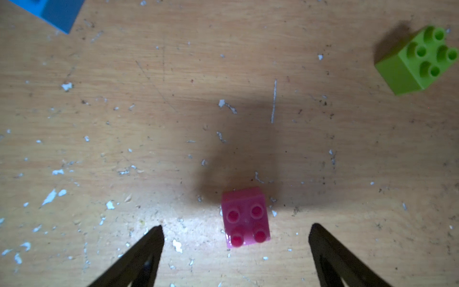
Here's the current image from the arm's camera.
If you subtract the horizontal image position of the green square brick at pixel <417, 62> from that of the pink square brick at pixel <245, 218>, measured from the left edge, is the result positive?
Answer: no
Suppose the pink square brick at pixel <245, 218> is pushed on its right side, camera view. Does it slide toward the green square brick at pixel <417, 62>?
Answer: no
